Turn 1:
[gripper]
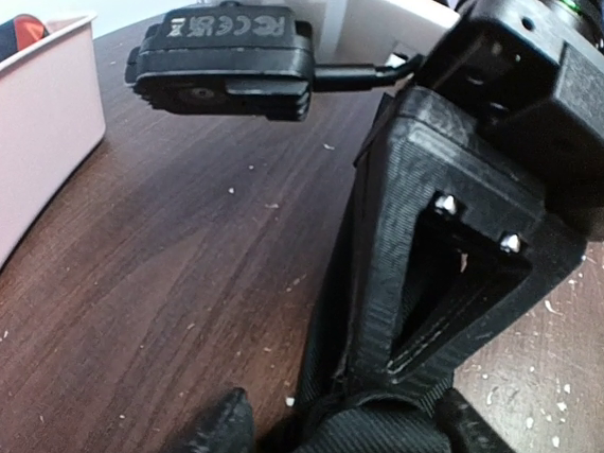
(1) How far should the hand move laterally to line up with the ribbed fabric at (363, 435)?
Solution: 0.4 centimetres right
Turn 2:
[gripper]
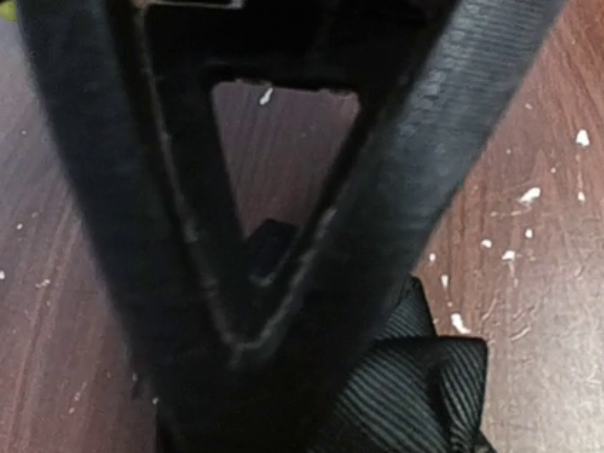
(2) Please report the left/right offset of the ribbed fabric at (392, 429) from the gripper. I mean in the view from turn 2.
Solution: 0.4 centimetres right
